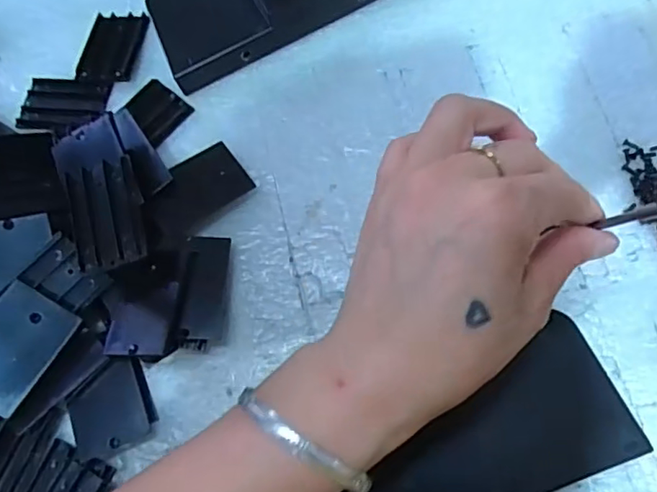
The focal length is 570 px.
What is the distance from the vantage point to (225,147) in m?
0.32

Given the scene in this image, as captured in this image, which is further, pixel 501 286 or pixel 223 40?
pixel 223 40

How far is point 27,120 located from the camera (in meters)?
0.35

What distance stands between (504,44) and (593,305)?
159 millimetres

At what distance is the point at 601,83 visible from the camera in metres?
0.32

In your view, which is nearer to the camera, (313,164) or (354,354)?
(354,354)

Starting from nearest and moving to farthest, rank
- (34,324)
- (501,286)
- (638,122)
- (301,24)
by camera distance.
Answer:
(501,286) → (34,324) → (638,122) → (301,24)

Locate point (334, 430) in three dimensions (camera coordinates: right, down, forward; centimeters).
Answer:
(0.2, 5.9, 18.2)

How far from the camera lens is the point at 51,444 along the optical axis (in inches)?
10.97

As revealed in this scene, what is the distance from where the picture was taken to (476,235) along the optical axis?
0.18 meters

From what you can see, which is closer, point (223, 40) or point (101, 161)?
point (101, 161)

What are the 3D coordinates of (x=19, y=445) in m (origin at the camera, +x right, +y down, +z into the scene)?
(-0.148, 0.096, 0.273)

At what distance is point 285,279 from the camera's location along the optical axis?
0.30 m

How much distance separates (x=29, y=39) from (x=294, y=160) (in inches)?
8.10

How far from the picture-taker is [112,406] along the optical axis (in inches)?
11.03

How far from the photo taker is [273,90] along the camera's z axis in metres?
0.34

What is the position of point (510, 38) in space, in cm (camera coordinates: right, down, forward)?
(10.7, -12.2, 33.5)

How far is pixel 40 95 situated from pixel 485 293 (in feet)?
1.01

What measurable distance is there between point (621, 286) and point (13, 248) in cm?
29.9

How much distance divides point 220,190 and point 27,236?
98 mm

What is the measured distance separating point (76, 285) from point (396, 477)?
0.18 meters

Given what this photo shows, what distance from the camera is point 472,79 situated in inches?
12.87

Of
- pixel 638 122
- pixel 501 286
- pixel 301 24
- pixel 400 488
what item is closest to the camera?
pixel 501 286
